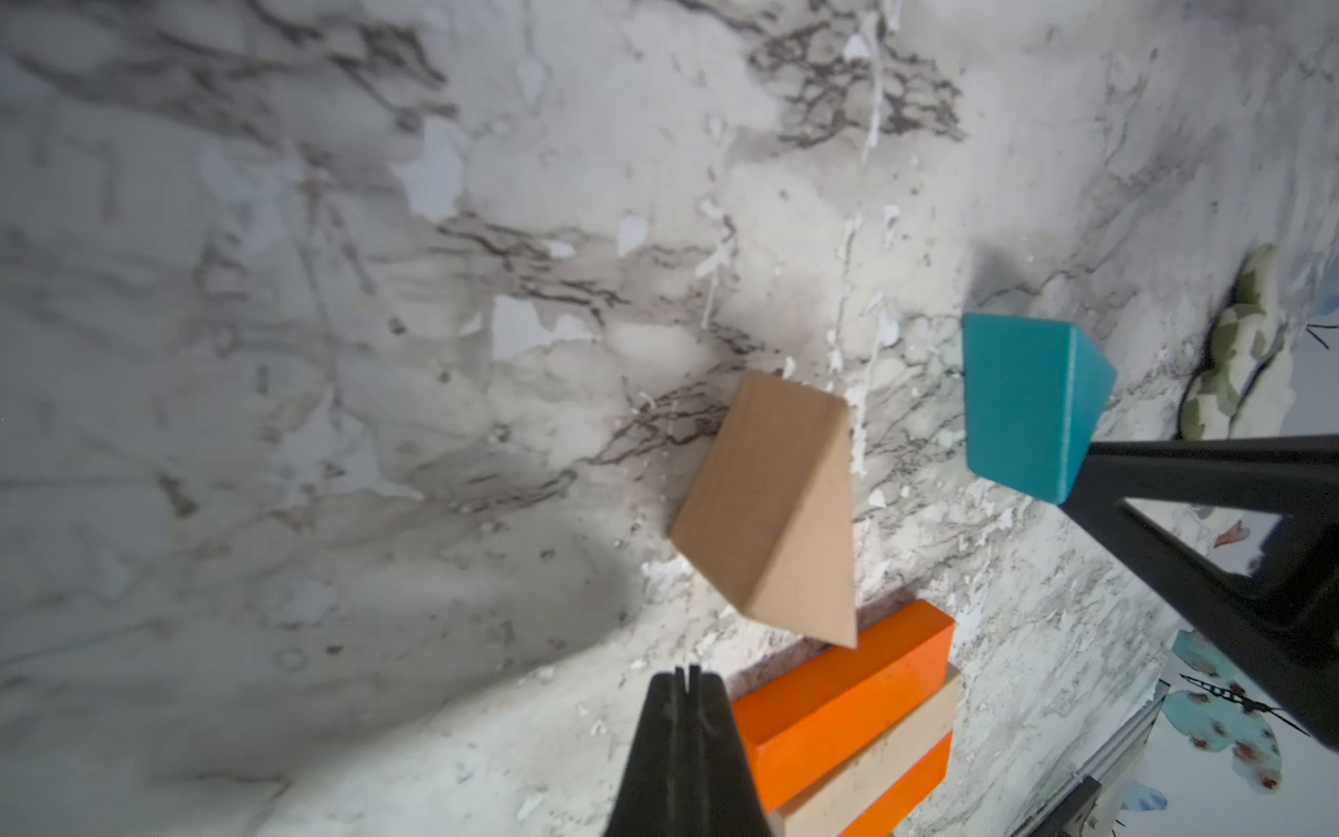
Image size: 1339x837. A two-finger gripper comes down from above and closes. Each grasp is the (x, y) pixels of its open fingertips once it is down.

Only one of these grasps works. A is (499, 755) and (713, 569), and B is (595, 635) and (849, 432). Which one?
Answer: B

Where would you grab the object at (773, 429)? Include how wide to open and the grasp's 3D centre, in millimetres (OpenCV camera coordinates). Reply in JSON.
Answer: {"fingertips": [[682, 423], [831, 571]], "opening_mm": 68, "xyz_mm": [22, 18, 111]}

